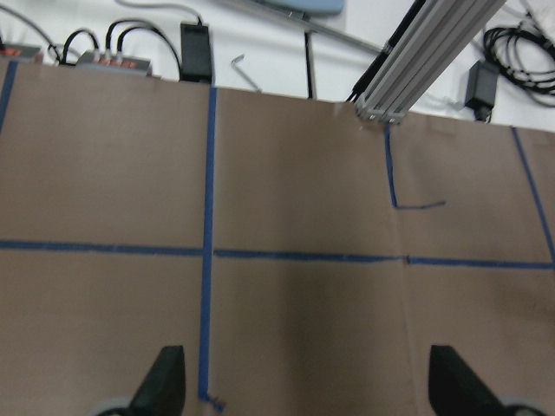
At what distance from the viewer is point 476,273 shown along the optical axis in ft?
1.743

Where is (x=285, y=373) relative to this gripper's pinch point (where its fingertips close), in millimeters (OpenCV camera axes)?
(-6, 118, 268)

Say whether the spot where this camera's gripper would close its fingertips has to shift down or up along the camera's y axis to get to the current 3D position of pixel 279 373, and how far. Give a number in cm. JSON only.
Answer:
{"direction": "down", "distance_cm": 11.7}

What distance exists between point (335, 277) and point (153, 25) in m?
0.480

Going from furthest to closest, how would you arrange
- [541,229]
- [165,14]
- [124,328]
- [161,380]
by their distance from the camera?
[165,14] → [541,229] → [124,328] → [161,380]

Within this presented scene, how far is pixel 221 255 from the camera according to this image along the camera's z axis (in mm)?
458

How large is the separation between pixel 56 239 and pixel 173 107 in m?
0.208

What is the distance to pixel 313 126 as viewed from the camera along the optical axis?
0.552m

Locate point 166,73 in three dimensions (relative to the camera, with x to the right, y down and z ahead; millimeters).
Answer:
(-169, -205, 605)

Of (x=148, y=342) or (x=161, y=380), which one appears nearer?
(x=161, y=380)

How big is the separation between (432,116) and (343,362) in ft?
1.279

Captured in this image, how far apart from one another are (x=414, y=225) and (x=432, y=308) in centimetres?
10.9

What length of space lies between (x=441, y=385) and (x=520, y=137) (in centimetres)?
63.7

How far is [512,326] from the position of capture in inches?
20.27

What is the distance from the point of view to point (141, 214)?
0.453 meters

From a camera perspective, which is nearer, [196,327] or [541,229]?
[196,327]

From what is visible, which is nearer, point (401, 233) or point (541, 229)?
point (401, 233)

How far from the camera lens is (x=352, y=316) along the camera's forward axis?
468 millimetres

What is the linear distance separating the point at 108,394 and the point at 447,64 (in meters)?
0.510

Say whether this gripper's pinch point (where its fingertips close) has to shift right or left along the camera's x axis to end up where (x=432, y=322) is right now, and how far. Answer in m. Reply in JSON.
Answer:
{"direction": "right", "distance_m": 0.173}

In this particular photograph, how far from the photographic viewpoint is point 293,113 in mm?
552

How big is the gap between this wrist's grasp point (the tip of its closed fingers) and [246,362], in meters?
0.286

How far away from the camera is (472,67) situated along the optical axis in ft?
2.555

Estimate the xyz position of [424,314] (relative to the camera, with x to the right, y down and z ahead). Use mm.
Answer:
(177, 128, 492)

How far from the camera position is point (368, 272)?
49.4cm

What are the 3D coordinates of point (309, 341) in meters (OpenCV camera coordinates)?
(0.033, 0.146, 0.447)

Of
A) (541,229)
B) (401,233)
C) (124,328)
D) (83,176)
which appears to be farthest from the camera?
(541,229)
